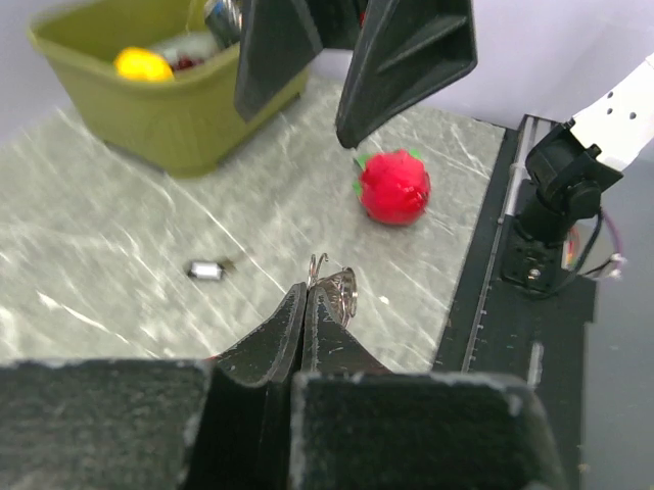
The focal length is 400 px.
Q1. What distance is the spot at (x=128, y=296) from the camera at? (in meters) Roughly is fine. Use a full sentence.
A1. Seen from the camera, the spot at (x=128, y=296) lies at a depth of 0.46m.

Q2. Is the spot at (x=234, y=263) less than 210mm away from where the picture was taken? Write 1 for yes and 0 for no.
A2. 0

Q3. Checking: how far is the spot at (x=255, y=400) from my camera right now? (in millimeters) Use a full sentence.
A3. From where the picture was taken, the spot at (x=255, y=400) is about 44mm away.

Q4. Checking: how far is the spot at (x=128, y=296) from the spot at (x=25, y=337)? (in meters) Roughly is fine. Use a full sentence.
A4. Going straight from the spot at (x=128, y=296) to the spot at (x=25, y=337) covers 0.11m.

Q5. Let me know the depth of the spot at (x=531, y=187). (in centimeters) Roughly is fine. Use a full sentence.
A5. The spot at (x=531, y=187) is at a depth of 59cm.

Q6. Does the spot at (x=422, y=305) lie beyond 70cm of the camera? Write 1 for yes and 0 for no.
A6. 0

